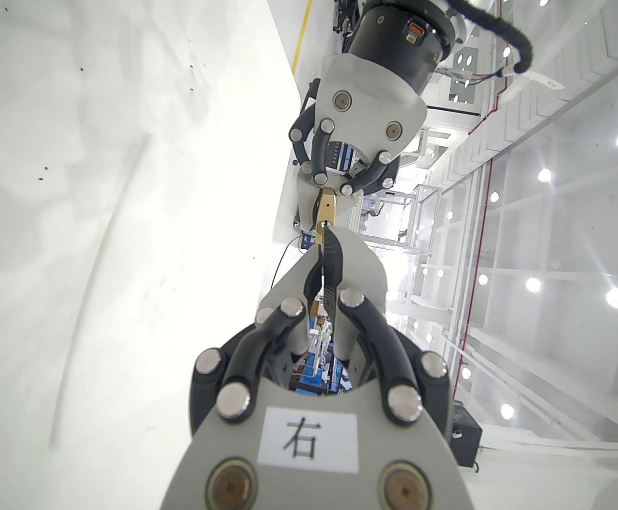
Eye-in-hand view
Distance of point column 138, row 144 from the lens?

roughly 0.204 m

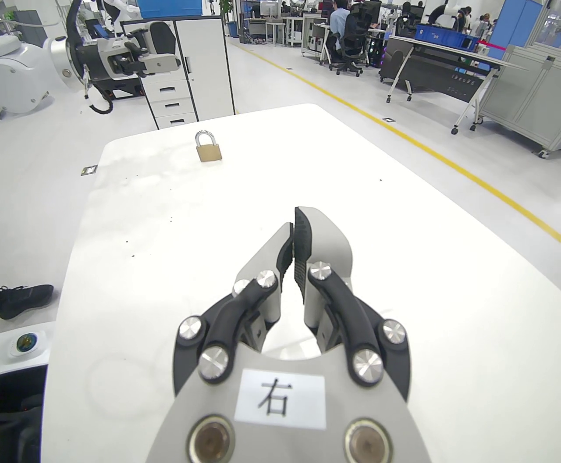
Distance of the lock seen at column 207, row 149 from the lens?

roughly 0.425 m

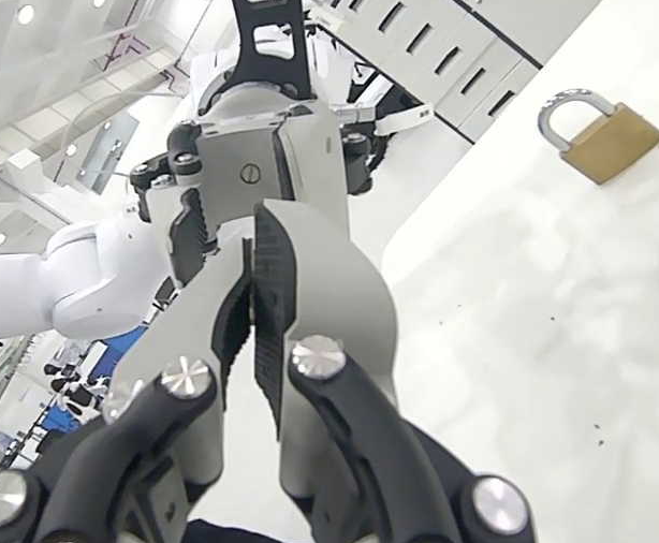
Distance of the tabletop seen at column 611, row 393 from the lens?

roughly 0.255 m

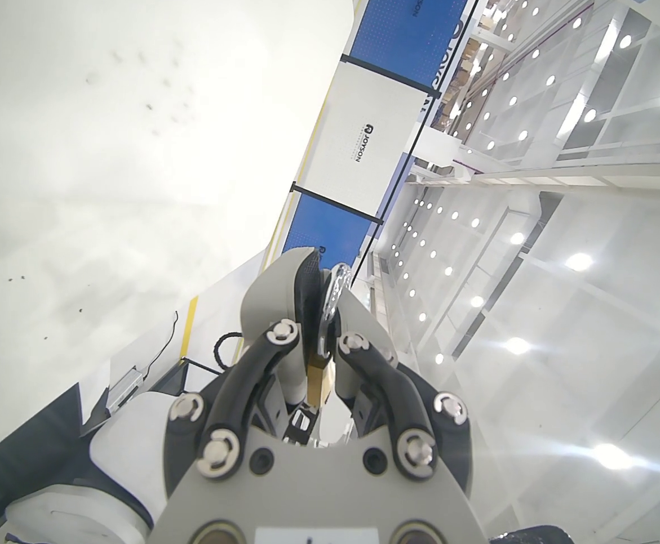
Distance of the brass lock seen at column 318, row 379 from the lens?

roughly 0.122 m

